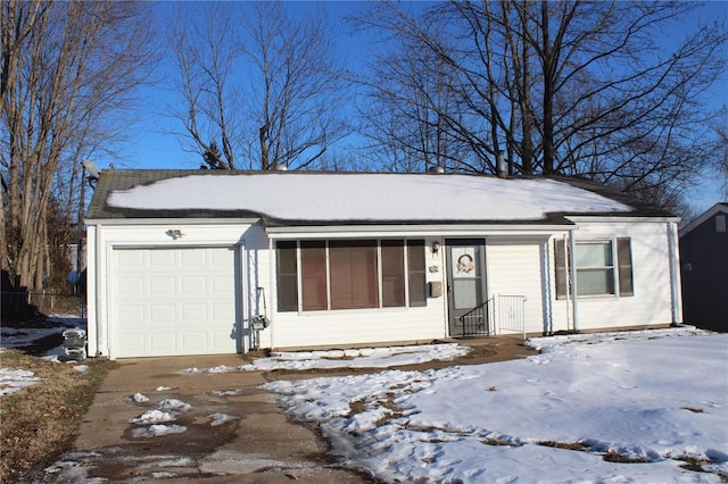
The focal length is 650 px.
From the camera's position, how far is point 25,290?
20297 mm

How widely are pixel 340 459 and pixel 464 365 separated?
5044mm

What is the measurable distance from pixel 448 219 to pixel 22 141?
629 inches

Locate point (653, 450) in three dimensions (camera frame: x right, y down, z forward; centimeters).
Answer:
(241, 174, 538)

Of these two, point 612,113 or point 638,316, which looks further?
point 612,113

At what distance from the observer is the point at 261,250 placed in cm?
1237

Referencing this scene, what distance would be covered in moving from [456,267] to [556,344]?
101 inches

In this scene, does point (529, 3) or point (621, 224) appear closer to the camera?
point (621, 224)

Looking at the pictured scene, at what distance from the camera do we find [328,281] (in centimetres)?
1259

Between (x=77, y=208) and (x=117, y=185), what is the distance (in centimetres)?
2530

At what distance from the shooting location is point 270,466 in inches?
212

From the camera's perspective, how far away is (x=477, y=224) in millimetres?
12867

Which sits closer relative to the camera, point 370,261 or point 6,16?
point 370,261

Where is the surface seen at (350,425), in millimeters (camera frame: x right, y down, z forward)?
(-135, 1893, 6648)

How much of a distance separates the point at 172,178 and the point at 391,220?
5443mm

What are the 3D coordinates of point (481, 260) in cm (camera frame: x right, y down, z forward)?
(248, 40, 1361)

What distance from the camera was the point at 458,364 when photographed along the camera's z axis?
10430 mm

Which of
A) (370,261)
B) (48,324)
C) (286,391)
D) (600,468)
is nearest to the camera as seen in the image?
(600,468)

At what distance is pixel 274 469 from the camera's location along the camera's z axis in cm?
527

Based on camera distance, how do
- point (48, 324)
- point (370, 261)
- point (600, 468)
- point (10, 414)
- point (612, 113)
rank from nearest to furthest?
point (600, 468)
point (10, 414)
point (370, 261)
point (48, 324)
point (612, 113)

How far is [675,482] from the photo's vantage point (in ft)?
14.9

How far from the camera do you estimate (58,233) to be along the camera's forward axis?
35875mm

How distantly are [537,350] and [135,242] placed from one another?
7607 mm
